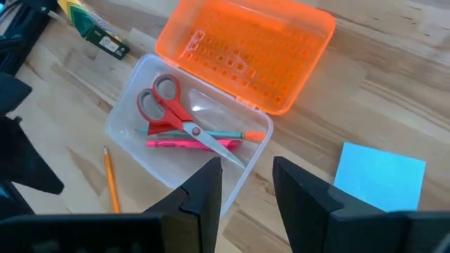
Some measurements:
<question>Turn the image upside down: which of the lid or the light-blue square notepad would now appear higher?</question>
<answer>the light-blue square notepad</answer>
<question>Rotate the picture 90 degrees anticlockwise: which edge, top or bottom, is the light-blue square notepad now closer to?</question>
<answer>top</answer>
<question>Moving the light-blue square notepad only sideways to close the gap with the lid, does it go right or left?</question>
<answer>left</answer>
<question>With y measured downward from the top of the image, whose center has the higher y number, the light-blue square notepad or the lid?</question>
<answer>the light-blue square notepad</answer>
